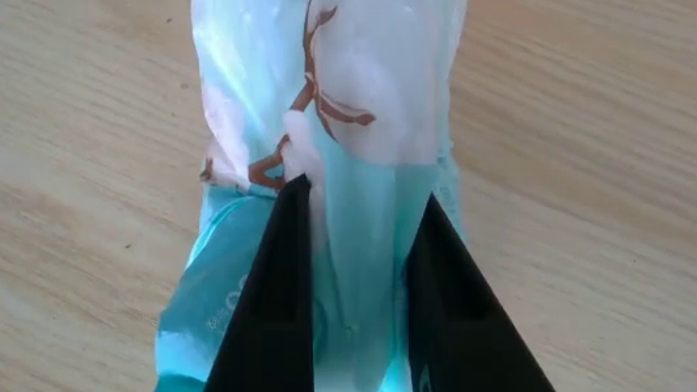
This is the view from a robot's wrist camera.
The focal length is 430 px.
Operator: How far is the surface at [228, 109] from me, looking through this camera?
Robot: About 13.2 centimetres
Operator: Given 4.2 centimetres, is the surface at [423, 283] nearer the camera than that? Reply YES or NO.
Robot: NO
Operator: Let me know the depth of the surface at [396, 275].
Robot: About 10.0 centimetres
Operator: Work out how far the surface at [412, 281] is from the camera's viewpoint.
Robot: About 9.7 centimetres
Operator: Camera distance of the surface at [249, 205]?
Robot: About 13.1 centimetres
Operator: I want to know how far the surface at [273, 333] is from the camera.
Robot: About 7.5 centimetres
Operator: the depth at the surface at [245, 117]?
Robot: About 13.0 centimetres
